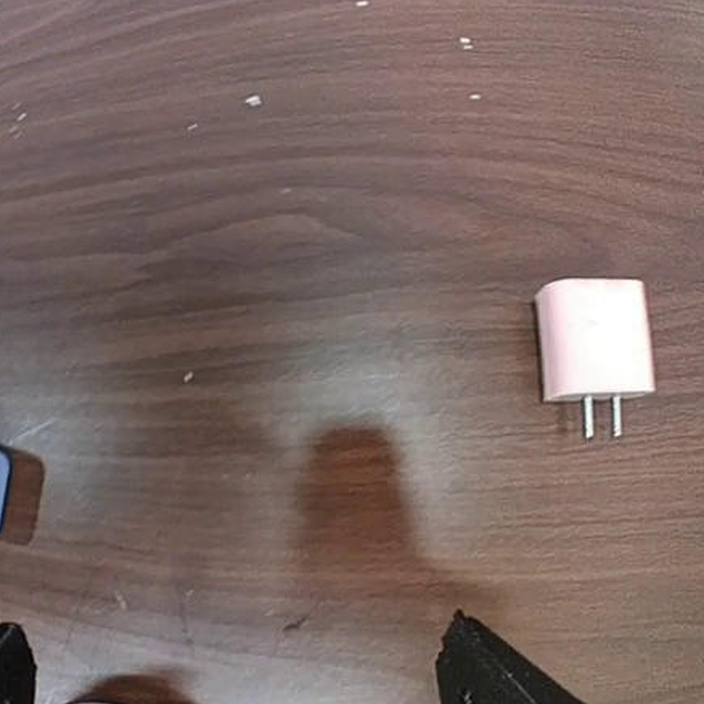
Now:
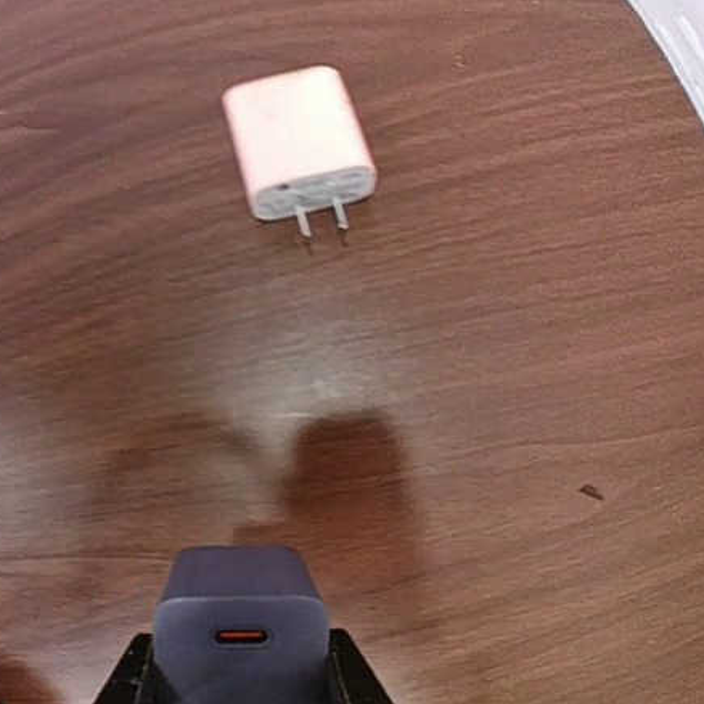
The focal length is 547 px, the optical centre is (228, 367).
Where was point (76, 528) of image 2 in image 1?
[317, 638]
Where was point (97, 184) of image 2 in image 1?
[396, 315]
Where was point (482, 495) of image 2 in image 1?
[640, 658]
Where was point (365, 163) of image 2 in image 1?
[651, 387]
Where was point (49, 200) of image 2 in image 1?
[342, 315]
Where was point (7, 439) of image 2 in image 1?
[262, 546]
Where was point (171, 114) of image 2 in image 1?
[474, 261]
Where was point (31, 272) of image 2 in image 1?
[315, 388]
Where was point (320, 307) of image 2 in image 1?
[572, 490]
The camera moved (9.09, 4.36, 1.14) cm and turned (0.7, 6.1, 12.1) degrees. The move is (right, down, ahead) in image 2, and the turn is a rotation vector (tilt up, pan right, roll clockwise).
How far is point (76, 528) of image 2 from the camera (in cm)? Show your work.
Same point in image 1: (317, 638)
Lens distortion: too large to triangulate
Estimated depth ≈ 18.6 cm
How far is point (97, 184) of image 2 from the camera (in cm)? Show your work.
Same point in image 1: (396, 315)
Lens distortion: too large to triangulate
Estimated depth ≈ 20.5 cm
